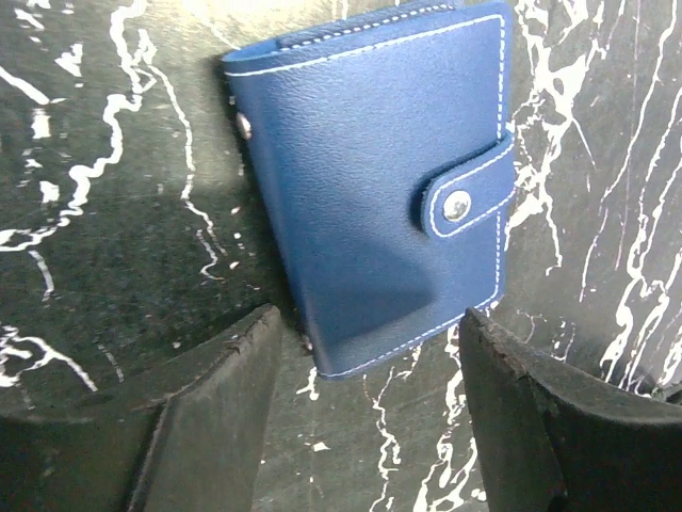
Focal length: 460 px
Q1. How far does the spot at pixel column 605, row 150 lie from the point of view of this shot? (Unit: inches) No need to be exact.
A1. 8 inches

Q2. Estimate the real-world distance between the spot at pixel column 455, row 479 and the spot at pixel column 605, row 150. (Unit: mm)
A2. 192 millimeters

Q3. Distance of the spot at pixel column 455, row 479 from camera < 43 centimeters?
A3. yes

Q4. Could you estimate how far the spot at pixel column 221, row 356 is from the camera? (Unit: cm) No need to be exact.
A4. 10 centimeters

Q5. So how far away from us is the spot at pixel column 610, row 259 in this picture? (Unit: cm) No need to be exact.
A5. 24 centimeters

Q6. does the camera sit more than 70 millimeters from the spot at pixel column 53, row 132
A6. yes

